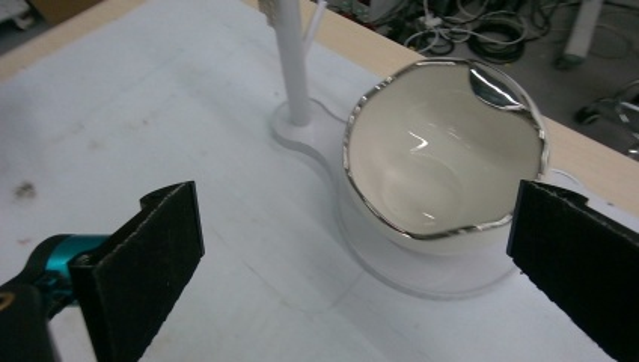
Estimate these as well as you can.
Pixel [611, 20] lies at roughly 54.2 inches from the camera.
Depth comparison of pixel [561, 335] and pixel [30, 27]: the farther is pixel [30, 27].
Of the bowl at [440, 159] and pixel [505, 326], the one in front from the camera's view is pixel [505, 326].
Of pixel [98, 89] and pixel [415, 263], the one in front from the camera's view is pixel [415, 263].
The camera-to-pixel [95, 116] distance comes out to 14.2 inches.
